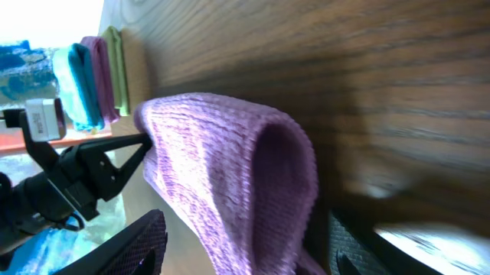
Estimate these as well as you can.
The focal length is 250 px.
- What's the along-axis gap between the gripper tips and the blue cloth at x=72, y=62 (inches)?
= 13.5
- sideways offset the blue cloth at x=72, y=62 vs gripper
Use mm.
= left: 282
